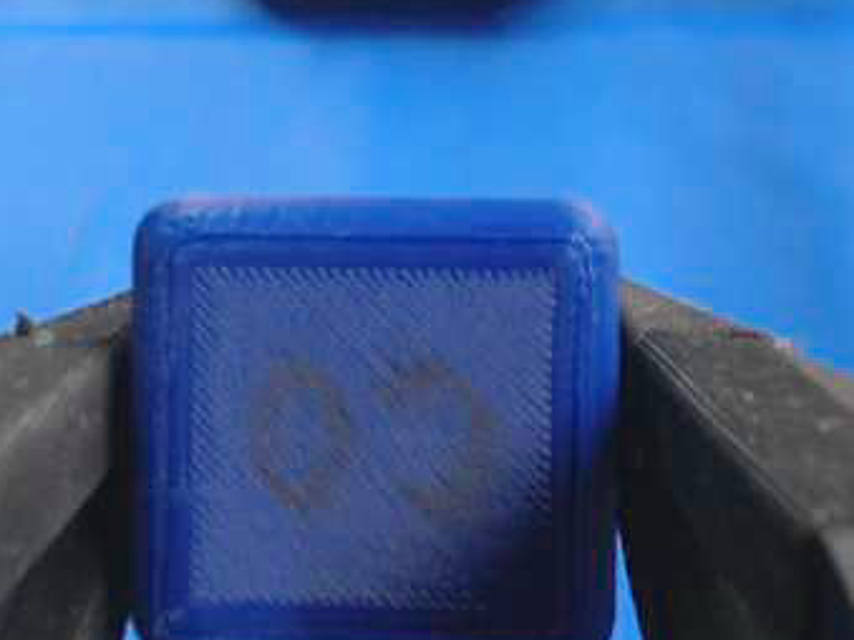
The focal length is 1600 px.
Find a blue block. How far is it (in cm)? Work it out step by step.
Pixel: (376, 429)
Endpoints: (132, 427), (611, 434)
Size in pixels = sqrt((611 - 132)^2 + (434 - 427)^2) = 479 px
Actual size ≈ 4.1 cm
Distance = focal length * actual size / size in pixels = 1600 * 4.1 / 479 = 13.7 cm
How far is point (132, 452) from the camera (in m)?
0.14
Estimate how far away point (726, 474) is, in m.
0.11
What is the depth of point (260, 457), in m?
0.14
